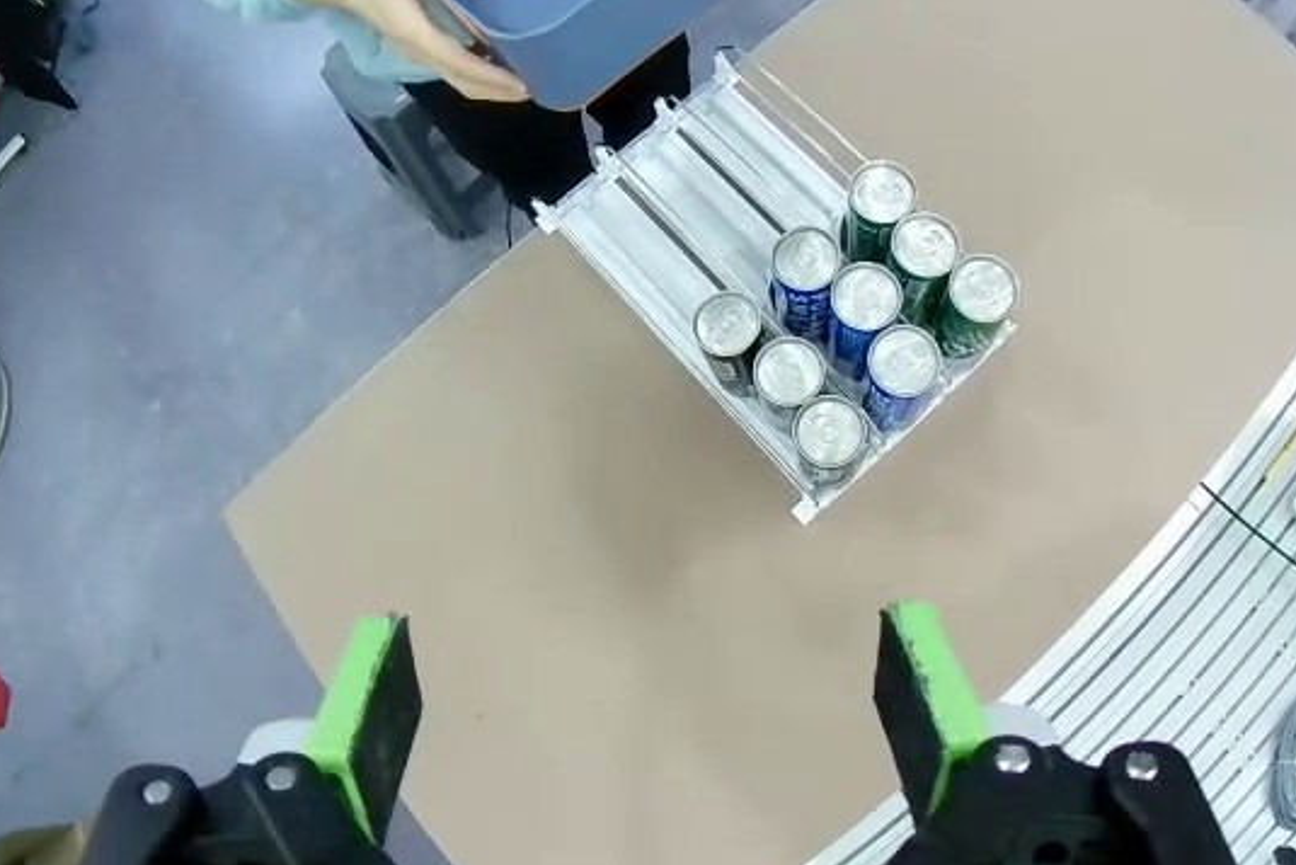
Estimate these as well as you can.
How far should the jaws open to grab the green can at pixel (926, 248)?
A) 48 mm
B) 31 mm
A
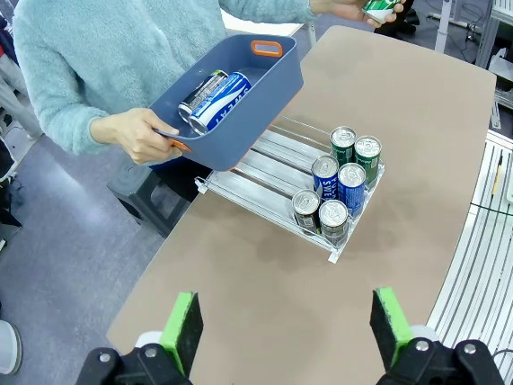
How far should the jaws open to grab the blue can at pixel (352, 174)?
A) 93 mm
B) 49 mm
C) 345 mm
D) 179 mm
B
